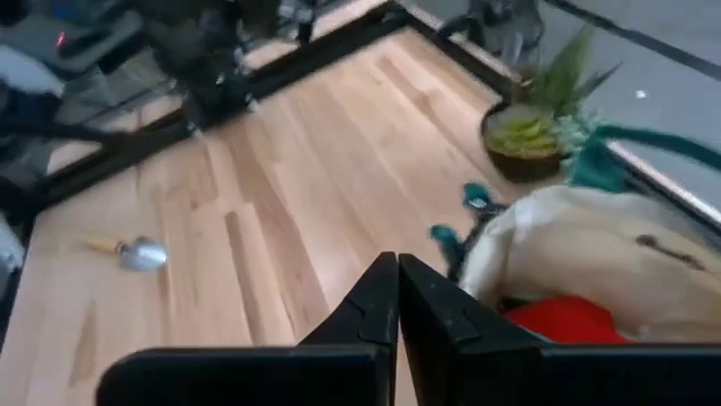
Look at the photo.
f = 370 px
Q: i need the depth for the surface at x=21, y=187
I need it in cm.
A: 59.4 cm
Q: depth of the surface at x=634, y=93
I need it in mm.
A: 1528 mm
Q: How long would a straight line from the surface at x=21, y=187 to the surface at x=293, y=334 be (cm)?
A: 56.3 cm
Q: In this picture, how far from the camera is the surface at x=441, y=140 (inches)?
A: 18.6 in
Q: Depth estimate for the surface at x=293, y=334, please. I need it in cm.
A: 37.0 cm
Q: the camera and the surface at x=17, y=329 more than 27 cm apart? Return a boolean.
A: true
